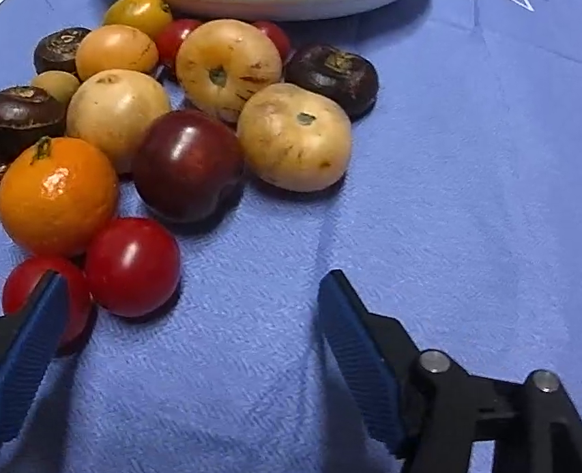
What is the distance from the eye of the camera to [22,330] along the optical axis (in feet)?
0.250

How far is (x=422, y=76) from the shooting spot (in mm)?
209

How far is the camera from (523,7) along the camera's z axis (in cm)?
26.7

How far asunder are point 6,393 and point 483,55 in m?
0.276

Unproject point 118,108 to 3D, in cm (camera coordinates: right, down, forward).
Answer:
(-6.4, -4.8, 14.3)

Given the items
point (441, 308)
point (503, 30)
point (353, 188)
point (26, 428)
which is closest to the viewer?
point (26, 428)

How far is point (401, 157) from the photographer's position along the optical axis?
0.180m

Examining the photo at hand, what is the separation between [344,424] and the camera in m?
0.124

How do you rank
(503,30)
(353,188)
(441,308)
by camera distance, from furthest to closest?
(503,30) → (353,188) → (441,308)

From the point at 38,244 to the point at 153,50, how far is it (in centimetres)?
10.8

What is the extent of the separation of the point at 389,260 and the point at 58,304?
113 millimetres

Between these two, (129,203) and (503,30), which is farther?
(503,30)

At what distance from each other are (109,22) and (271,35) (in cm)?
8.6

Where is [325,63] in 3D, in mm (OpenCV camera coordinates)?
(18, -77, 181)

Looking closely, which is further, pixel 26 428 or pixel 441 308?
pixel 441 308

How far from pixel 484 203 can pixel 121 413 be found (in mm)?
161

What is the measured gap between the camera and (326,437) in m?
0.121

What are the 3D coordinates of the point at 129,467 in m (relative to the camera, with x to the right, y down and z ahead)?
(-0.045, 0.075, 0.110)

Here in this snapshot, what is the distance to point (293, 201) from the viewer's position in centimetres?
16.5

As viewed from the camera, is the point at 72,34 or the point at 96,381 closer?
the point at 96,381

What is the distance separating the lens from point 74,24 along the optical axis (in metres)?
0.223

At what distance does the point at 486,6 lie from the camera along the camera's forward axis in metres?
0.258

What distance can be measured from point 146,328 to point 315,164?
0.269 ft
